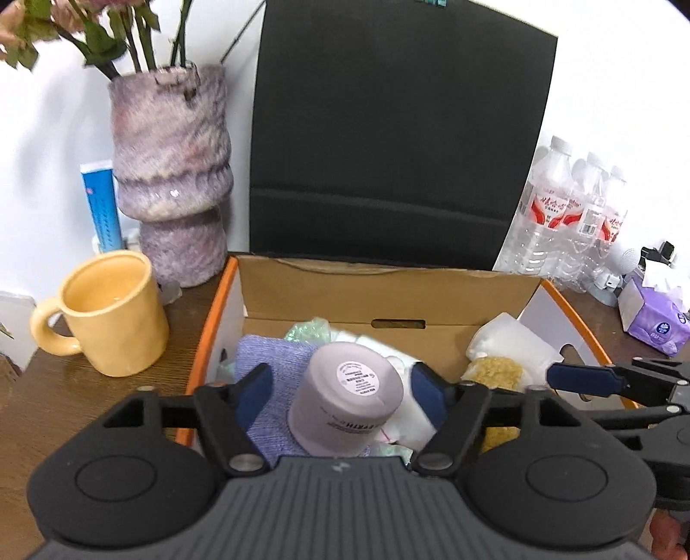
(1) Tell me if the spot at (230, 444) is farther away than the spot at (252, 206).
(1) Yes (2) No
Solution: 2
(2) The spot at (227, 154) is how far from the camera?
(1) 20.6 cm (2) 29.8 cm
Solution: 2
(3) How far back from the lens is the spot at (496, 282)?
(1) 322.4 cm (2) 31.2 cm (3) 68.0 cm (4) 148.1 cm
Solution: 2
(4) Could you estimate how far the spot at (439, 367) is from the camera?
(1) 29.3 cm (2) 59.8 cm
Solution: 1
